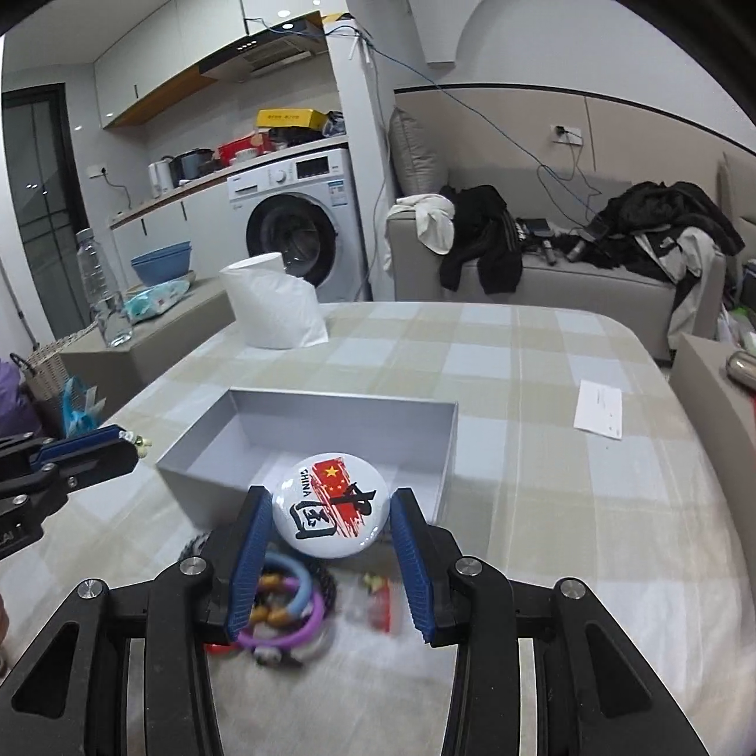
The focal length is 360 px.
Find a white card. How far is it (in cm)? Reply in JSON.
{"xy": [599, 410], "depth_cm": 27.2}
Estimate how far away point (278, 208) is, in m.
1.380
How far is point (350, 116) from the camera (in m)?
1.089
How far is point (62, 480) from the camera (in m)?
0.122
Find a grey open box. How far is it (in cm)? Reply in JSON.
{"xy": [206, 442], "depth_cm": 26.6}
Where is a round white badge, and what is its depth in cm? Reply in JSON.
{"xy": [331, 512], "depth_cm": 12.1}
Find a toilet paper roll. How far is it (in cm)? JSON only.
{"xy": [273, 306], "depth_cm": 48.6}
